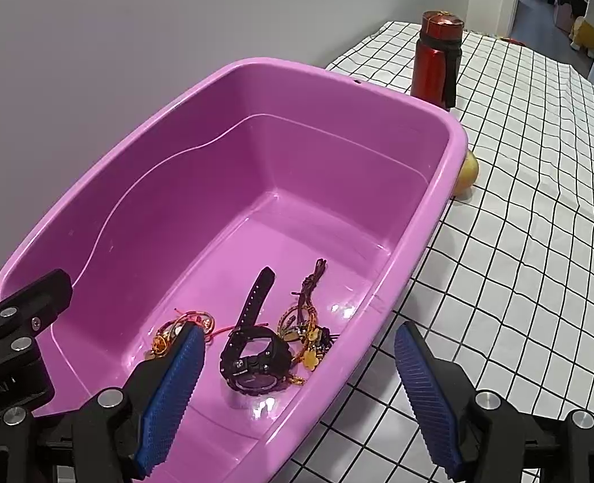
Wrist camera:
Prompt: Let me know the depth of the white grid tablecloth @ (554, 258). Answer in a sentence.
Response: The estimated depth of the white grid tablecloth @ (554, 258) from the camera is 374mm.

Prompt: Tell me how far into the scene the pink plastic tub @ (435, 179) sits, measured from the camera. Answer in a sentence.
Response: The pink plastic tub @ (435, 179) has a depth from the camera of 217mm.

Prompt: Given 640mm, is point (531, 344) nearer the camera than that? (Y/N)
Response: Y

